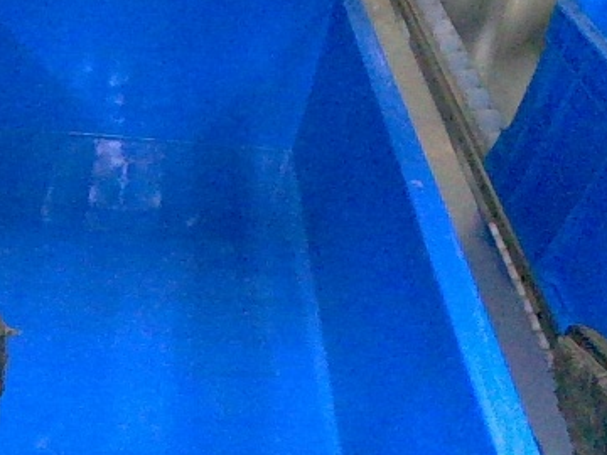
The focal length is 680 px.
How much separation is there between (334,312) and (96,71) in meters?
0.295

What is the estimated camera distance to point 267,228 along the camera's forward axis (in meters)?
0.559

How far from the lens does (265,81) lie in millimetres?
606

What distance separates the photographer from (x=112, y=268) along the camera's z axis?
1.640ft

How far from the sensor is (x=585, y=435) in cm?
10.0

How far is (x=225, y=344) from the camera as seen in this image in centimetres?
46.8

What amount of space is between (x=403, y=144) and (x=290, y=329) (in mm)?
164

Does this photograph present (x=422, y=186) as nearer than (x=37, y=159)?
Yes

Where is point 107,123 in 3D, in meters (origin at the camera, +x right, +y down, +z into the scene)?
(-0.179, -0.095, 0.595)

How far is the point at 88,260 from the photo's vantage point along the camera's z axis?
19.71 inches

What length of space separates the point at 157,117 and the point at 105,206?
0.355ft

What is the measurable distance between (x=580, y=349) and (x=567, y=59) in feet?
1.540

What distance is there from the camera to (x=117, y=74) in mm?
570

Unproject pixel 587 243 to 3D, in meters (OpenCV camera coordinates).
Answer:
(0.195, 0.010, 0.497)

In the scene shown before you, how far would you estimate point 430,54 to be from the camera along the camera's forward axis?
74.3 centimetres

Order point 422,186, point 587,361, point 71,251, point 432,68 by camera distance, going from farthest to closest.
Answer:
point 432,68
point 71,251
point 422,186
point 587,361

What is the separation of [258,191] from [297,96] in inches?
3.70

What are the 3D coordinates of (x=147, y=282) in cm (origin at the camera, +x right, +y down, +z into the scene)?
(-11.7, 4.1, 49.8)

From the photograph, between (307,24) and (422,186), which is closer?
(422,186)

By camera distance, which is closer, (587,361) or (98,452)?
(587,361)

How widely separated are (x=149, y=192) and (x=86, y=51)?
13.3 cm

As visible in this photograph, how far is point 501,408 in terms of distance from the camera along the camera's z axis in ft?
0.891

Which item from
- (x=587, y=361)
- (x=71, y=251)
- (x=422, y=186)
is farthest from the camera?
(x=71, y=251)
